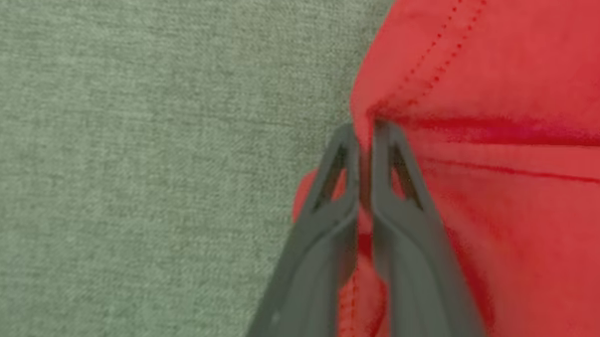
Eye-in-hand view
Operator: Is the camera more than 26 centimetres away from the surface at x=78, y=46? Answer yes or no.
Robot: no
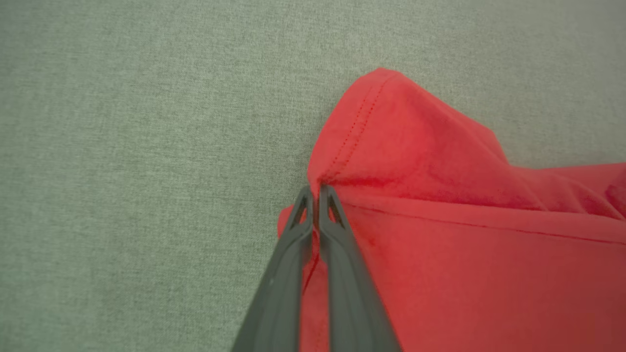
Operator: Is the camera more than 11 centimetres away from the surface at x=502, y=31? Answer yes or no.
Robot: yes
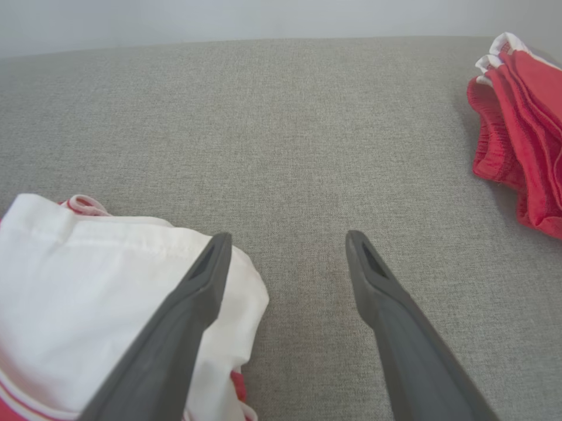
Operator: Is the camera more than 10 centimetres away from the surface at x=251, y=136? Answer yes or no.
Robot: yes
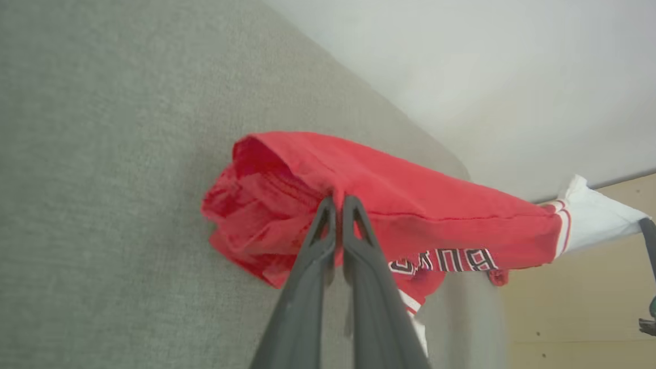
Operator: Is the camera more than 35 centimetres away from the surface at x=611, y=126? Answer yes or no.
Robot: yes
